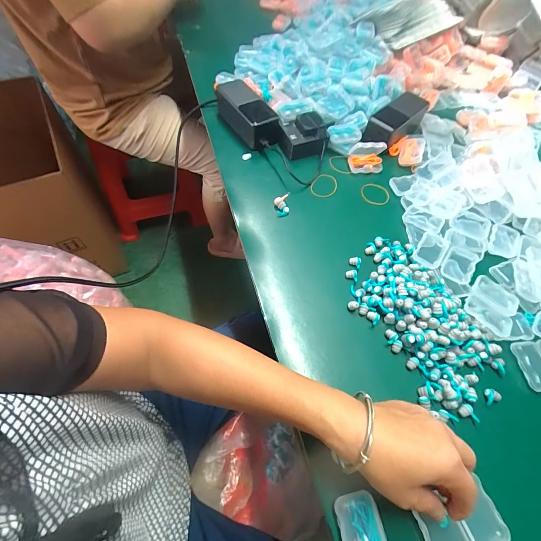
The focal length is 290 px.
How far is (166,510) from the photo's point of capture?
31.8 centimetres

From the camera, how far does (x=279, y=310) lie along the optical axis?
354 millimetres

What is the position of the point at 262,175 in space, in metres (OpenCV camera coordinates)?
(-0.013, -0.153, 0.463)

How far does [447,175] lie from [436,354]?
0.297 metres

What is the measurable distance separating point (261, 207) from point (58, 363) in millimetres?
308

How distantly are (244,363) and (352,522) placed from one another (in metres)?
0.171

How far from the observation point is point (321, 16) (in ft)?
1.986

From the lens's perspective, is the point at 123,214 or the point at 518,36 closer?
the point at 518,36

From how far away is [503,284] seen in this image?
390 millimetres

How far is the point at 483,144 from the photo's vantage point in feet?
1.603

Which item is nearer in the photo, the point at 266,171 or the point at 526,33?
the point at 266,171

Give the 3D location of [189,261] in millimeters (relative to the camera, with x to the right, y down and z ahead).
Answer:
(-358, -38, 1271)

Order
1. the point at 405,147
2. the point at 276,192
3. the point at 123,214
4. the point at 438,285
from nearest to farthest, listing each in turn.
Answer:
the point at 438,285, the point at 276,192, the point at 405,147, the point at 123,214

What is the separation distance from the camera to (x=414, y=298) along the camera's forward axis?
13.61 inches

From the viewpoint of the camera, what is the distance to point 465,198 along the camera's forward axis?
431 mm

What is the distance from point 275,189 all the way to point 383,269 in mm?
199

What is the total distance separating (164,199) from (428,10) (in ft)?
3.028

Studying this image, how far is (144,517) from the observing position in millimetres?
284

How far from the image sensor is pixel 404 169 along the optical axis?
490mm

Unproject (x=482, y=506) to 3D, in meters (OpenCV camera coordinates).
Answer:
(0.196, 0.218, 0.266)

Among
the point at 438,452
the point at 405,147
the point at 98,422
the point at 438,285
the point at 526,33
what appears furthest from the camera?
the point at 526,33

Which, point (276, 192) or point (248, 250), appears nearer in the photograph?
point (248, 250)

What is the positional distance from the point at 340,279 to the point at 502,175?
32.0 cm
